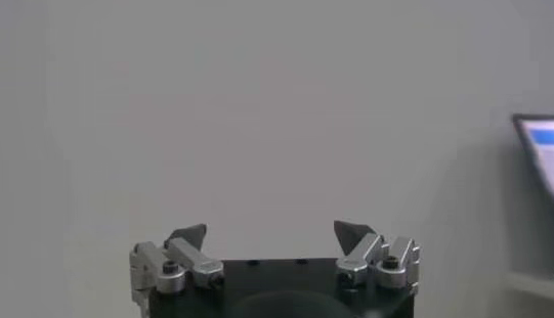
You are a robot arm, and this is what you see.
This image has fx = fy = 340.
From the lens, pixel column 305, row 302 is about 0.122 meters away.
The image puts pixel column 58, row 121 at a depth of 0.501 meters.
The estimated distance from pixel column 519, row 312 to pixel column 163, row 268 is 0.630 meters.
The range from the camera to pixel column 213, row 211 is 0.516 meters.
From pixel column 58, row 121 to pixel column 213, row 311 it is 0.499 meters.
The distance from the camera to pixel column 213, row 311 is 0.129 meters.
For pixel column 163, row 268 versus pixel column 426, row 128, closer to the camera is pixel column 163, row 268.
